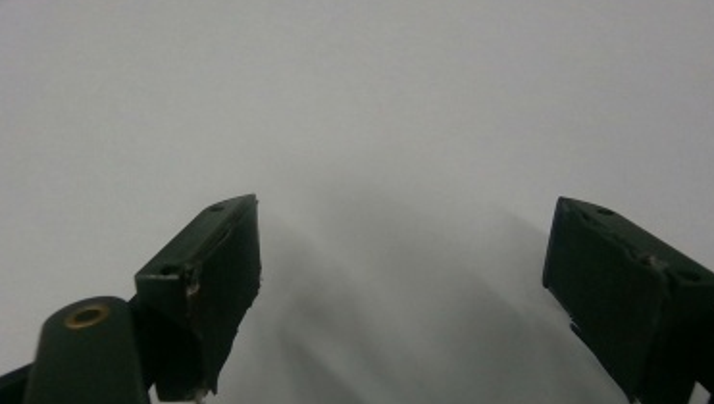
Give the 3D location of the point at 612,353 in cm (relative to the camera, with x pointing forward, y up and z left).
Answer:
(7.7, -2.8, -4.8)

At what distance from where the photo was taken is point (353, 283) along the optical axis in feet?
0.436

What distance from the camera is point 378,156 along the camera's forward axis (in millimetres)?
160

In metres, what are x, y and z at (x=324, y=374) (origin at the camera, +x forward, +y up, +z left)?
(0.119, -0.049, 0.009)

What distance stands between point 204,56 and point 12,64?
8.5cm

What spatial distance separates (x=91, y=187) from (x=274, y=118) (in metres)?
0.072

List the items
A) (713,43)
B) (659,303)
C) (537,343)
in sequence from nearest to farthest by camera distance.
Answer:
(659,303) → (537,343) → (713,43)

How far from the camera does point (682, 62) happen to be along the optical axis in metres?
0.188

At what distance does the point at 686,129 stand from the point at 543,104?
55 millimetres

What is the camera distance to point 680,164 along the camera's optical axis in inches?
6.09

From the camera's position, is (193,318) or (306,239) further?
(306,239)

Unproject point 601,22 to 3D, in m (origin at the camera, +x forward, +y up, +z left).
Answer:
(0.206, 0.090, -0.122)

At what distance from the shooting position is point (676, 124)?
166 millimetres

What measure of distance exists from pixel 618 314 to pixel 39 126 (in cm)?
20.5

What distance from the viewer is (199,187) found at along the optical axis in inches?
6.04

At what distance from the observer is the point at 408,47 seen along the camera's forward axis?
0.647 feet

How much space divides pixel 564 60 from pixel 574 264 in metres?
0.137

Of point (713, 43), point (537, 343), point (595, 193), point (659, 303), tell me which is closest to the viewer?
point (659, 303)

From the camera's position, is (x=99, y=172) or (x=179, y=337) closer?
(x=179, y=337)

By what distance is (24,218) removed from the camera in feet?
0.477

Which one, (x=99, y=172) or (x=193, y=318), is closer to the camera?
(x=193, y=318)

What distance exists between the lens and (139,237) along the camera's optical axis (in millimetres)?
142

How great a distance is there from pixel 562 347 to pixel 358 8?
7.13 inches
